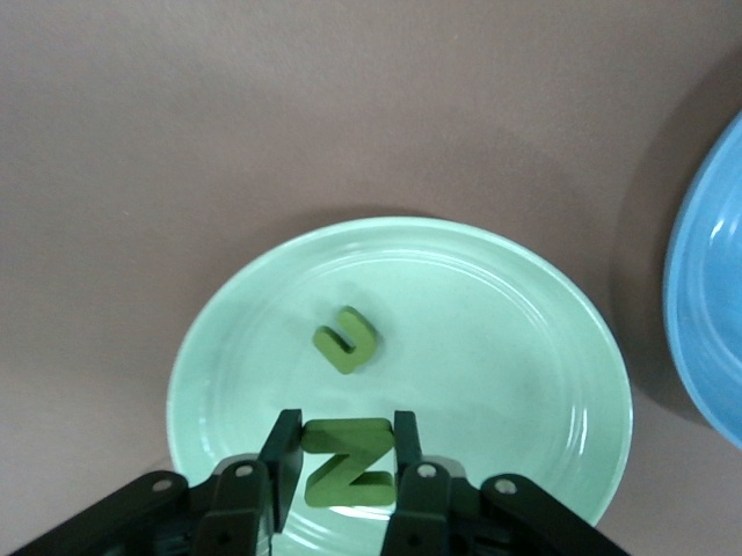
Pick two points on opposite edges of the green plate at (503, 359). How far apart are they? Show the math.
True size ≈ 17.9 cm
Edge pixels: (185, 338), (627, 382)
Size in the image = √((627 − 185)² + (382 − 338)²) = 444 px
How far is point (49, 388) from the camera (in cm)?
22.0
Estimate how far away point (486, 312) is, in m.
0.194
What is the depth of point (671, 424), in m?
0.217
